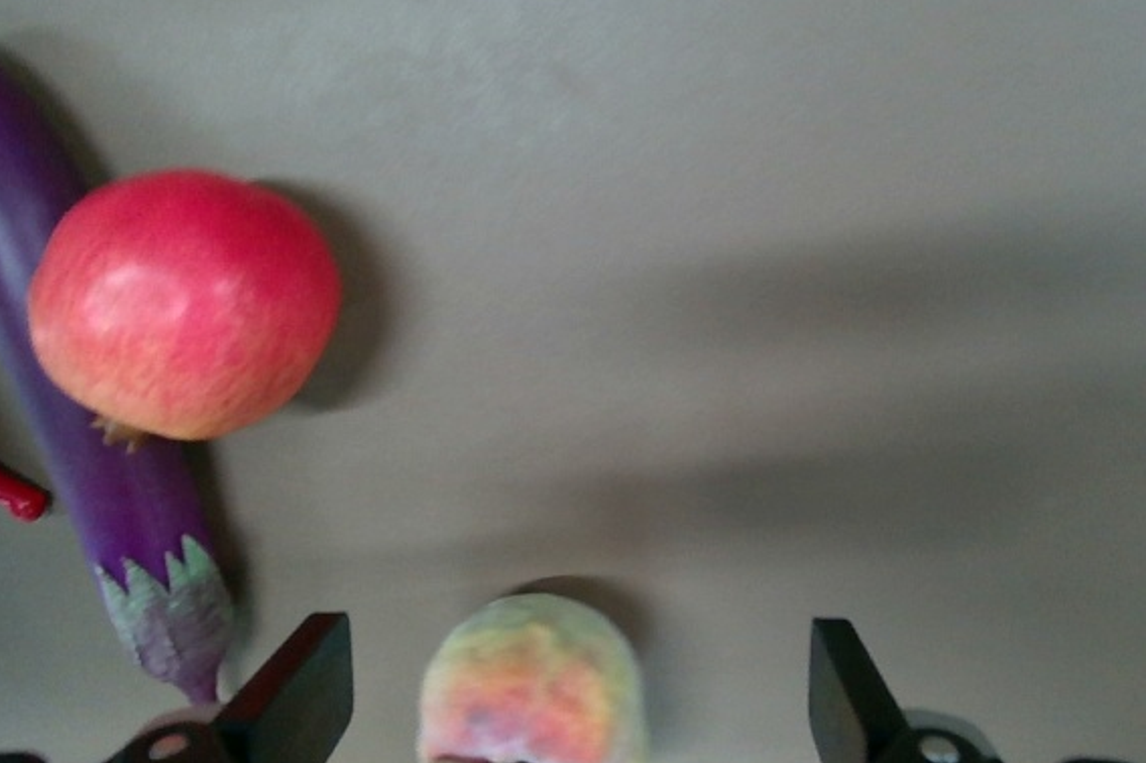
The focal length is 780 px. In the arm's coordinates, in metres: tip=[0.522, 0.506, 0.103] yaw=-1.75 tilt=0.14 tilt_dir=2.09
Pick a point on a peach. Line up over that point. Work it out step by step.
Peach: at (533, 731)
Going straight down, the gripper lands at: (639, 457)
Error right in the picture ≈ -0.027 m
Error up in the picture ≈ -0.065 m
Picture right, in the arm's axes = (cos(yaw), sin(yaw)) = (cos(-1.75), sin(-1.75)) = (-0.178, -0.984)
Picture up, in the arm's axes = (-sin(yaw), cos(yaw)) = (0.984, -0.178)
Move = error right · picture right + error up · picture up = -0.027 · (-0.178, -0.984) + (-0.065) · (0.984, -0.178) = (-0.059, 0.038) m
Goal = tip + move = (0.522, 0.506) + (-0.059, 0.038) = (0.463, 0.544) m
Distance to move = √((-0.059)² + 0.038²) = 0.070 m
Lined up before moving (within 0.02 m)? 0.070 ≥ 0.02, so no
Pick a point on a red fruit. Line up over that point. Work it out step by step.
Red fruit: at (186, 287)
Going straight down, the gripper lands at: (639, 457)
Error right in the picture ≈ -0.108 m
Error up in the picture ≈ 0.069 m
Picture right, in the arm's axes = (cos(yaw), sin(yaw)) = (cos(-1.75), sin(-1.75)) = (-0.178, -0.984)
Picture up, in the arm's axes = (-sin(yaw), cos(yaw)) = (0.984, -0.178)
Move = error right · picture right + error up · picture up = -0.108 · (-0.178, -0.984) + 0.069 · (0.984, -0.178) = (0.087, 0.094) m
Goal = tip + move = (0.522, 0.506) + (0.087, 0.094) = (0.609, 0.600) m
Distance to move = √(0.087² + 0.094²) = 0.128 m
Lined up before moving (within 0.02 m)? 0.128 ≥ 0.02, so no
